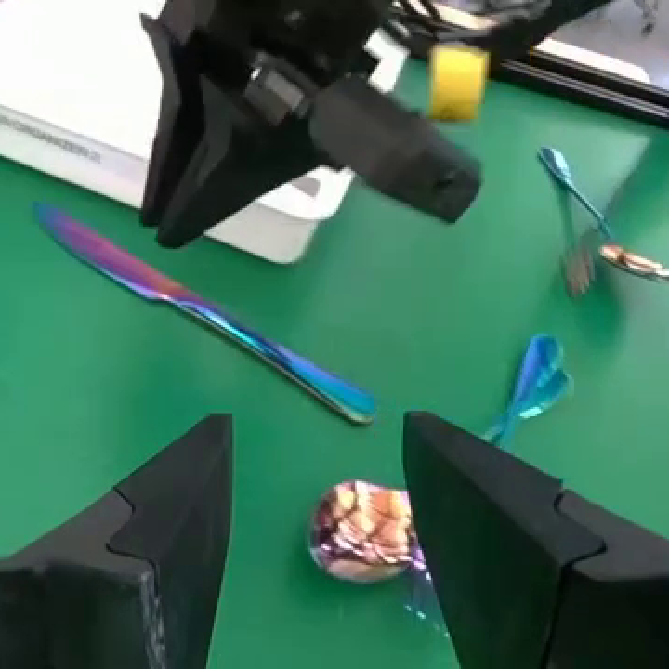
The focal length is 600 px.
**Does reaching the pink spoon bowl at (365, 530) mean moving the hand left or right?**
right

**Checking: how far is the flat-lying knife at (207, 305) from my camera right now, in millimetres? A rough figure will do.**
approximately 342 mm

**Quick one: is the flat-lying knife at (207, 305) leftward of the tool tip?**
yes

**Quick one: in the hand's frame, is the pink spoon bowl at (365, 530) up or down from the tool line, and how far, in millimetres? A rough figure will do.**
down by 104 mm

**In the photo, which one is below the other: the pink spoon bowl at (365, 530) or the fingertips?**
the pink spoon bowl at (365, 530)

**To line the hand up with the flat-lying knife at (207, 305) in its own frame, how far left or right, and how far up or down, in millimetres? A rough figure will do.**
left by 45 mm, down by 43 mm

